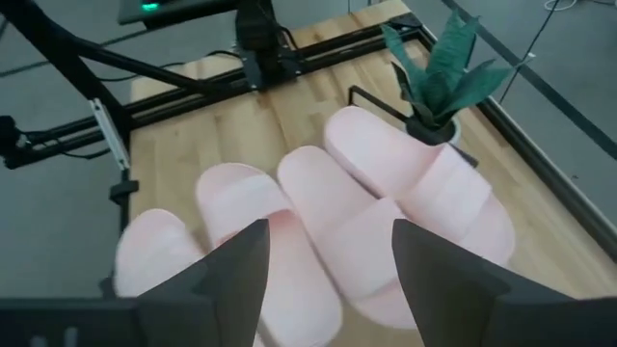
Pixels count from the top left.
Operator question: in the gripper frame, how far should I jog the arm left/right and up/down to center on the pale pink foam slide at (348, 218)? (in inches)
1.3 inches to the right and 3.9 inches down
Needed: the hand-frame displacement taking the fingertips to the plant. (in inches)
7.2 inches to the right, 0.6 inches up and 14.5 inches forward
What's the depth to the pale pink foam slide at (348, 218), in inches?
about 12.9 inches
